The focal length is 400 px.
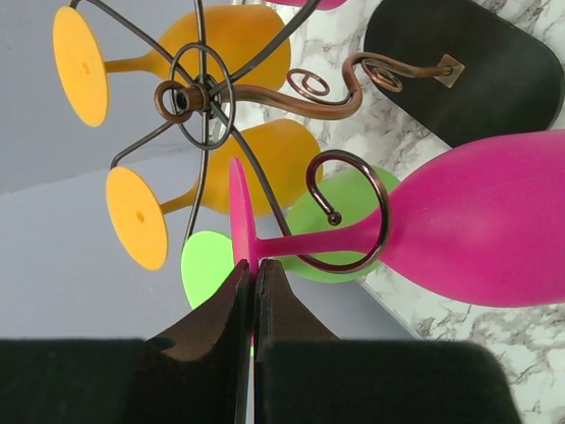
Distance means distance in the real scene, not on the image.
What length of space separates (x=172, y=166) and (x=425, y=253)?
0.630m

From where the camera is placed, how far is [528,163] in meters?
0.156

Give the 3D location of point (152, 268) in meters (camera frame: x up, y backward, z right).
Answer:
(-0.039, -0.276, -0.091)

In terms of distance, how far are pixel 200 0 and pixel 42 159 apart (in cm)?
49.2

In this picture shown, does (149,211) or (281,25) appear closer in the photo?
(149,211)

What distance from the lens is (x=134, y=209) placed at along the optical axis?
0.905 feet

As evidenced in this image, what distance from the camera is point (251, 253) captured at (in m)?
0.145

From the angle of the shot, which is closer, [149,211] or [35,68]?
[149,211]

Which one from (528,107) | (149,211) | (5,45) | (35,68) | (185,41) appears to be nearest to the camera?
(149,211)

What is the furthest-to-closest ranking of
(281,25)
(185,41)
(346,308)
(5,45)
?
1. (346,308)
2. (5,45)
3. (281,25)
4. (185,41)

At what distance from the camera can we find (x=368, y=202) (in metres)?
0.280

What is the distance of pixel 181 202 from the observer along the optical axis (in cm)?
29.8

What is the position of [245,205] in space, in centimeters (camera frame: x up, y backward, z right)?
(0.2, -15.2, -1.4)

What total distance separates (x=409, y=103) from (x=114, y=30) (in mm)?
396

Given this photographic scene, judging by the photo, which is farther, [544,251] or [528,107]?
[528,107]

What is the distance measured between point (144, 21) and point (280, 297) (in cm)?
56.4

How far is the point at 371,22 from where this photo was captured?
1.492ft

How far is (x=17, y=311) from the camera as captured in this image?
45.0cm

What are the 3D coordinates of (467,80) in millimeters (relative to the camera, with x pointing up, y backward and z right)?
(132, -403, 186)

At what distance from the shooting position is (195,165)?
0.749m

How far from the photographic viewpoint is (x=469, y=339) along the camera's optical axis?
19.67 inches

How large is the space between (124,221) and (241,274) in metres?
0.194

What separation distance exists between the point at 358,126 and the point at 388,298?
24.5 cm
